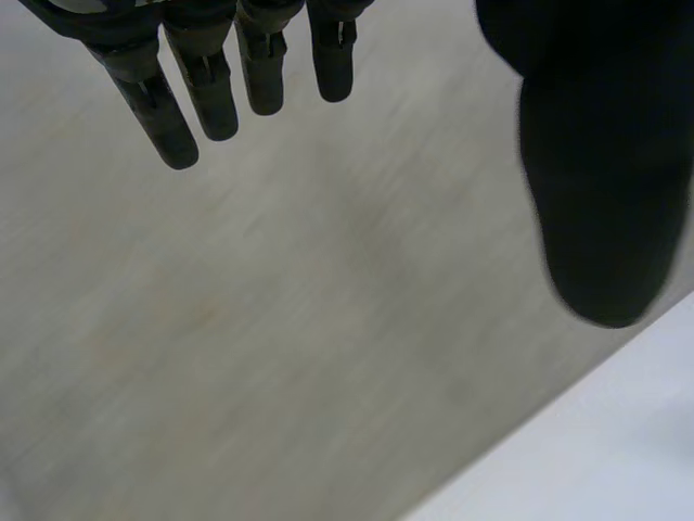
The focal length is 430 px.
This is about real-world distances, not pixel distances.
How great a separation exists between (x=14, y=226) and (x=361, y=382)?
0.523 m

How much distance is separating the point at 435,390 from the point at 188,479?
0.377 metres

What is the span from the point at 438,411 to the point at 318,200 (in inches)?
14.92

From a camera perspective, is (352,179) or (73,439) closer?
(73,439)

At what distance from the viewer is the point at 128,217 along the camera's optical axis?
0.594 meters

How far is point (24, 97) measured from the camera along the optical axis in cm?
58.2

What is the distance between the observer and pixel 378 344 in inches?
25.74

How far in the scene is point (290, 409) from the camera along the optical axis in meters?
0.612

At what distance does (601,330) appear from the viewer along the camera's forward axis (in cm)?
74.9

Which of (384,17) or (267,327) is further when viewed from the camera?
(384,17)

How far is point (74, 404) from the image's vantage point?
1.807 ft

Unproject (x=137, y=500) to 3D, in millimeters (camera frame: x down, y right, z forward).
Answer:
(311, -277, 553)

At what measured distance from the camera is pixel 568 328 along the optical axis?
0.735m

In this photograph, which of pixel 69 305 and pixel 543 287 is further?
pixel 543 287

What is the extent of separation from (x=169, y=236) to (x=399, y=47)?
19.37 inches

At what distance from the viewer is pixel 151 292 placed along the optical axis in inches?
23.19

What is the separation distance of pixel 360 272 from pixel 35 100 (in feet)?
1.699

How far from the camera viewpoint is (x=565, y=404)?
0.659 metres

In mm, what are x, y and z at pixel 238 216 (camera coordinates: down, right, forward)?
(-70, -163, 629)

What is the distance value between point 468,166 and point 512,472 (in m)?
0.476

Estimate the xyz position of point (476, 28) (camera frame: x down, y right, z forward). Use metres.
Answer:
(-0.428, 0.233, 0.768)
